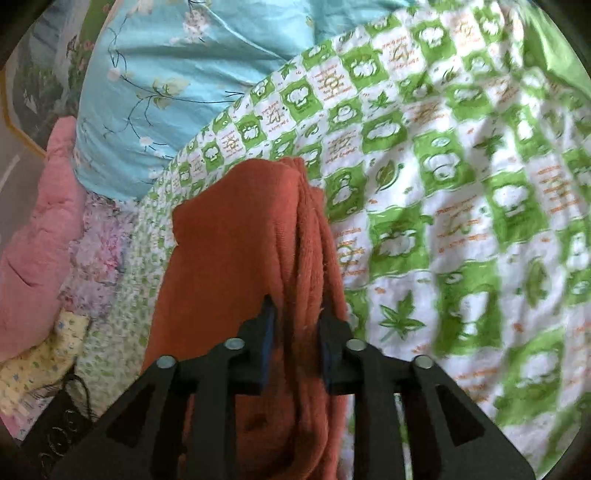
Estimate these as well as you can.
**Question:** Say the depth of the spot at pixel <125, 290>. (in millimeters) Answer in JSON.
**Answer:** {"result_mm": 489}

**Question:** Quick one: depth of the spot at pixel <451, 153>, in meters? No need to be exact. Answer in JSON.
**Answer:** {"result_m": 0.11}

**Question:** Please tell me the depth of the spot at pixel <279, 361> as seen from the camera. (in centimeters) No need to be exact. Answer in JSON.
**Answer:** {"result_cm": 10}

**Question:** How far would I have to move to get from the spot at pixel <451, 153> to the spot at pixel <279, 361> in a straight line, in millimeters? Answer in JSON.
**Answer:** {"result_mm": 162}

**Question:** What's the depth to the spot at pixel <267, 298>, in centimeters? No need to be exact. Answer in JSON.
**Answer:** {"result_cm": 11}

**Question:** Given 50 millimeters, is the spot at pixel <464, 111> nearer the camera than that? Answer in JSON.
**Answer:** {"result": false}

